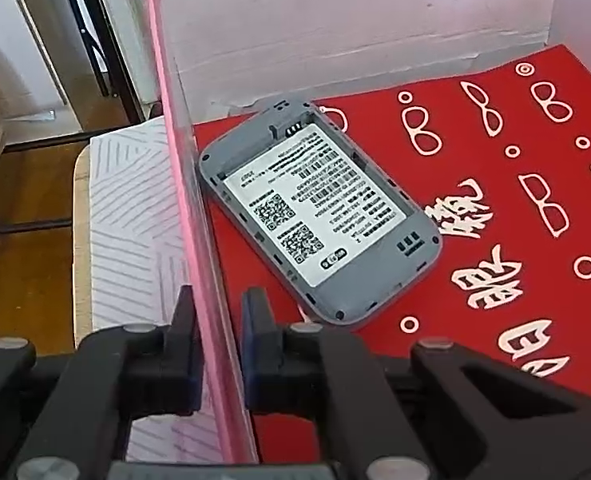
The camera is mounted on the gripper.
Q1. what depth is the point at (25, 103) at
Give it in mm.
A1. Estimated at 1157 millimetres.

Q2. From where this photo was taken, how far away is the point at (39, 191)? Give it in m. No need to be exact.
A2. 1.14 metres or so.

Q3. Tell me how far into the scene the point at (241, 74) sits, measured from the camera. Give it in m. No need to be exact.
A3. That's 0.26 metres.

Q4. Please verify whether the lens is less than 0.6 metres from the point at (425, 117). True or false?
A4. true

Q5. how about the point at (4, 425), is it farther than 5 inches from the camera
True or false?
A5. false

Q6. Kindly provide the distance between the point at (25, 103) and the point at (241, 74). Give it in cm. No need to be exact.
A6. It's about 107 centimetres.

